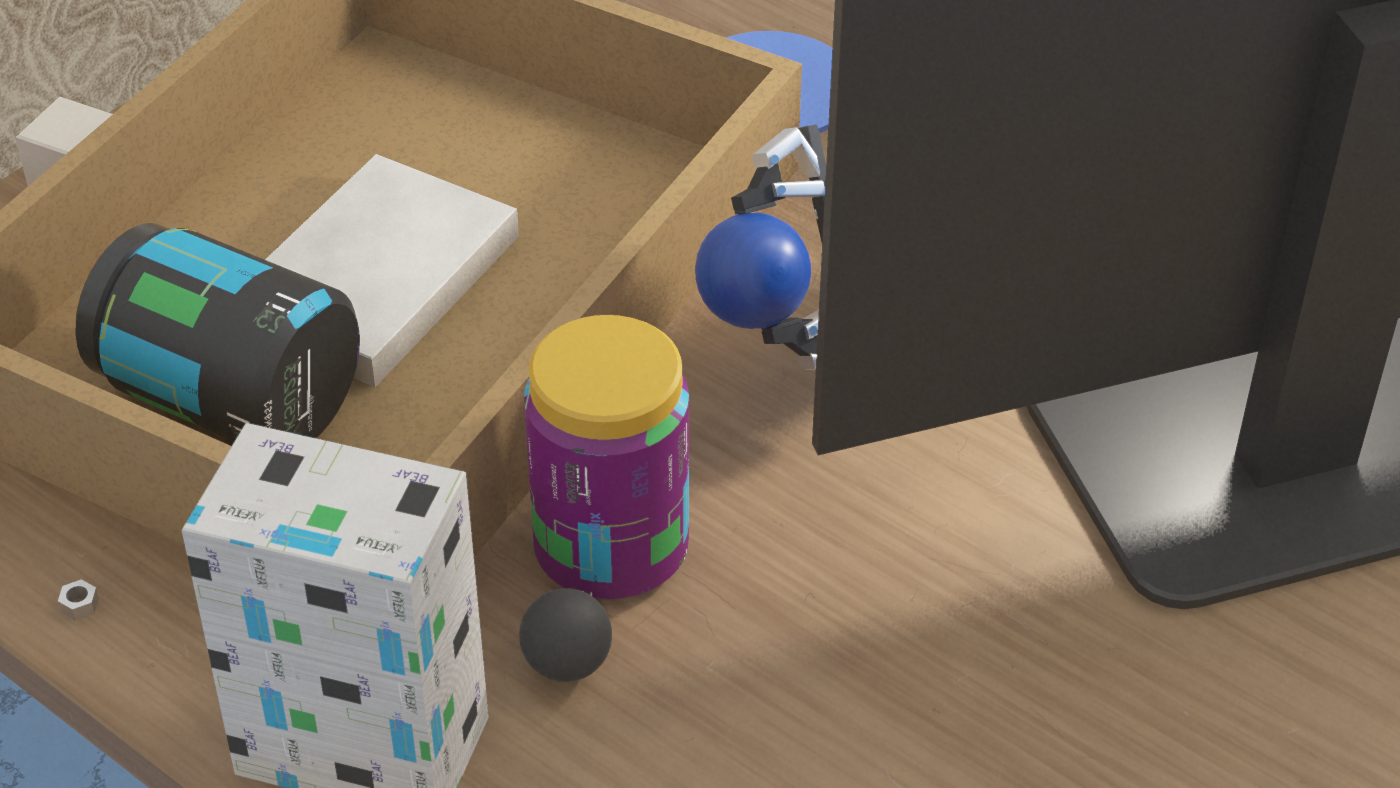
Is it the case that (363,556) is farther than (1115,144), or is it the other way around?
(1115,144)

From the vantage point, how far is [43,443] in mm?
1199

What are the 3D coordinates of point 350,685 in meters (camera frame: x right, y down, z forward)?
(-0.146, 0.121, 1.020)

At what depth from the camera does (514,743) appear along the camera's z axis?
1.11 meters

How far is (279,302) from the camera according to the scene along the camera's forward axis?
1.18 metres

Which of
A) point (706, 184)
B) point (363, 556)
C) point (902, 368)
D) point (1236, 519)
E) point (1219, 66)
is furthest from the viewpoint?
point (706, 184)

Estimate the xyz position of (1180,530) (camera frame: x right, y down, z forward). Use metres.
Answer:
(0.233, 0.066, 1.188)

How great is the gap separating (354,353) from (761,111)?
258mm

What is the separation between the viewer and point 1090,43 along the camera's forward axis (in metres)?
1.00

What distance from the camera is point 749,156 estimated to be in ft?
4.34

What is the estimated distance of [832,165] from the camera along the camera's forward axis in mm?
1006

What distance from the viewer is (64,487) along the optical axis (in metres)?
1.22

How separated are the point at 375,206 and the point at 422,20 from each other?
0.17 meters

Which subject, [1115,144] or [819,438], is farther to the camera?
[819,438]

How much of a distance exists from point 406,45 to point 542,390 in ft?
1.46

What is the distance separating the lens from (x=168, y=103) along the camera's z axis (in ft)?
4.37

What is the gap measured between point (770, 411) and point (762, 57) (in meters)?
0.21
